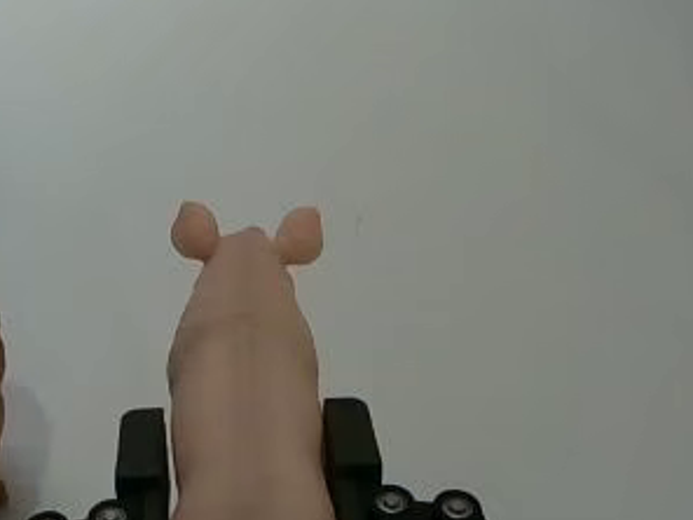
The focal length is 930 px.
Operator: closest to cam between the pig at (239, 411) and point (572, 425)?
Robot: The pig at (239, 411).
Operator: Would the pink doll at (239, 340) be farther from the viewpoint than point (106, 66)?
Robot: No.
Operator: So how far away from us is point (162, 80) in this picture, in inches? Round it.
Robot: 13 in.
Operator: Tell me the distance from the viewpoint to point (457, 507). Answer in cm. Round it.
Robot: 15 cm.
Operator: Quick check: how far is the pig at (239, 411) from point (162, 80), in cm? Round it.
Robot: 19 cm.
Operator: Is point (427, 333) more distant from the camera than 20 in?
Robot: No.
